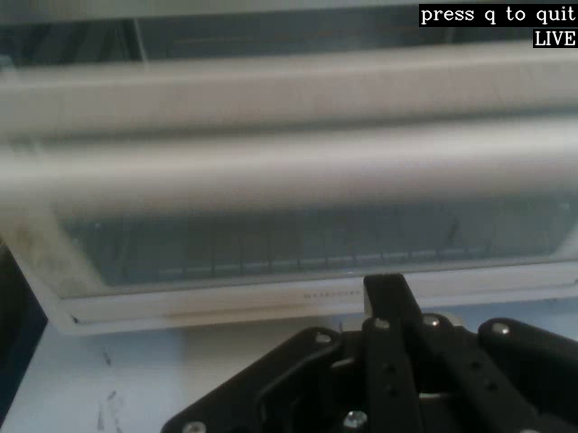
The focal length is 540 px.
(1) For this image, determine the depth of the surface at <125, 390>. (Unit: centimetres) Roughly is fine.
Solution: 42 cm
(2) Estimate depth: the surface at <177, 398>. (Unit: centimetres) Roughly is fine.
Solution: 41 cm
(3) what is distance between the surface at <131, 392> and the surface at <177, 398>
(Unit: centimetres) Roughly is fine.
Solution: 4 cm
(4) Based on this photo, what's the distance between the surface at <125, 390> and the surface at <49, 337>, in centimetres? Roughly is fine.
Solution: 9 cm
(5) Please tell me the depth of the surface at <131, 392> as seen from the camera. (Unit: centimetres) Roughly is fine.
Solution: 42 cm
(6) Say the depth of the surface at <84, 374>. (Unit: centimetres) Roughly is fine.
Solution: 43 cm
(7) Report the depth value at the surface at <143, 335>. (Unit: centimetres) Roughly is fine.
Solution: 46 cm
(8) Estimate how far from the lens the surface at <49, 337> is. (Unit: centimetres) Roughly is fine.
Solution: 46 cm
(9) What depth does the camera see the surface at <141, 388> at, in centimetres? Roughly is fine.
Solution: 42 cm
